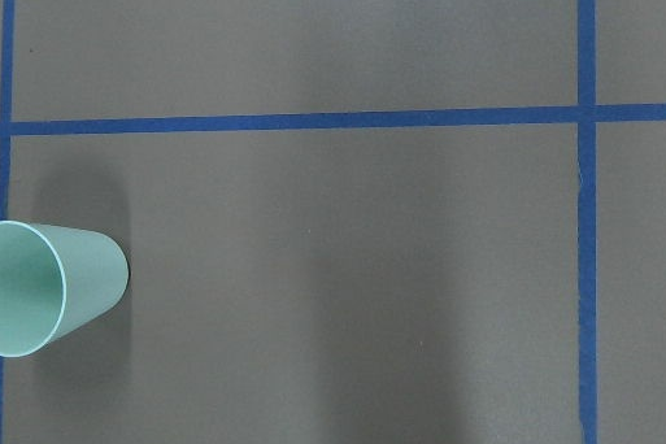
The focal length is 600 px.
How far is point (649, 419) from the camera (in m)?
0.349
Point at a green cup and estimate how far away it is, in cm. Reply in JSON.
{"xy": [29, 282], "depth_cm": 40.4}
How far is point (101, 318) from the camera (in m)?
0.423
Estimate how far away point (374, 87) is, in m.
0.388
